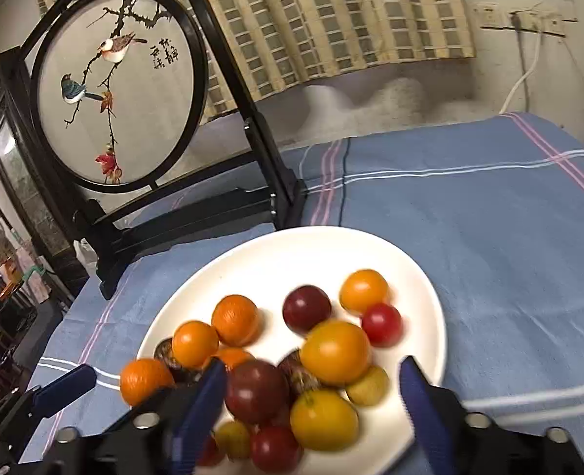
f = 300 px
Camera distance of the surface at column 467, row 65? Answer: 28.3 inches
Can you tell how far the surface at column 524, row 195 is from the camera? Answer: 10.2 inches
Given the surface at column 515, row 275 and the surface at column 87, row 267, return the one farther from the camera. Answer: The surface at column 87, row 267
Tell me the distance from the viewpoint to the surface at column 188, row 330. Answer: 8.2 inches
Which one is more distant from the lens: the surface at column 266, row 348 or the surface at column 124, row 63? Answer: The surface at column 124, row 63
Please determine how far apart the surface at column 524, row 195 and the surface at column 515, row 275 are. Answer: 5.1 inches
Between the surface at column 188, row 330 and the surface at column 467, row 65, what's the distance? Answer: 40.2 inches
